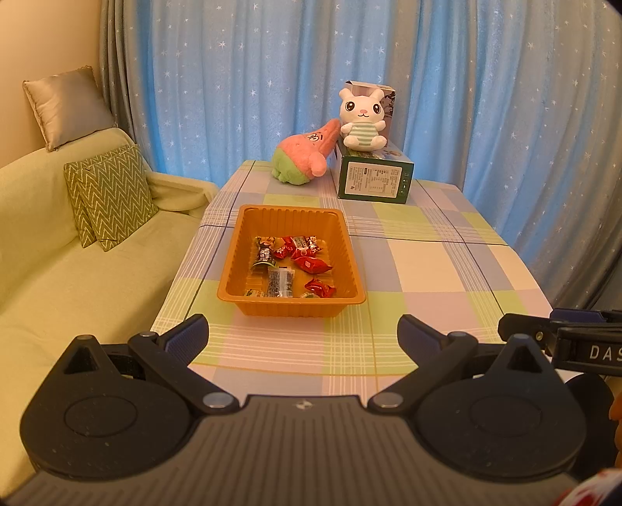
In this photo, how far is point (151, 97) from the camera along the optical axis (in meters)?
1.214

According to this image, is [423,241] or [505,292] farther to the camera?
[423,241]

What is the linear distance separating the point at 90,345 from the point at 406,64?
3.439 ft

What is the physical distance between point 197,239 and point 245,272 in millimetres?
164

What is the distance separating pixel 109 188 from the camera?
1.029 meters

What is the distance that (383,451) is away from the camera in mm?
44

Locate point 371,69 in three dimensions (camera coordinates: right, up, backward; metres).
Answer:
(0.253, 0.656, -0.913)

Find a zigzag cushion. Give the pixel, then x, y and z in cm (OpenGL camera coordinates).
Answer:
[111,197], at (-82.5, 21.1, -104.1)

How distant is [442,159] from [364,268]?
0.725 metres

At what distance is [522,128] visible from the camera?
2.622 feet

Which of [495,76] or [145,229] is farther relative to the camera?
[145,229]

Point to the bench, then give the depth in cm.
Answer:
(84,298), 81.5 cm

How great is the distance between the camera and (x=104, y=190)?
3.300 ft

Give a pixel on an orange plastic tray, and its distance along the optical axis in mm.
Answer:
[233,286], 444 mm

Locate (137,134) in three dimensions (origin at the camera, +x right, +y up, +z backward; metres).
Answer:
(-0.894, 0.604, -1.305)

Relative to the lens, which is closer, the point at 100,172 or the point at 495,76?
the point at 495,76

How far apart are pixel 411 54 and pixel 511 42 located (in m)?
0.422

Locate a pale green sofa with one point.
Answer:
(58, 273)

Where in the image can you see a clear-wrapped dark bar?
(281,282)

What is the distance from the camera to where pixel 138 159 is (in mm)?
1179

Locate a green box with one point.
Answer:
(373,183)

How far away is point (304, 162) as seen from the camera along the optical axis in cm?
79.7

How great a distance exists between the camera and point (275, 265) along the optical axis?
1.826ft
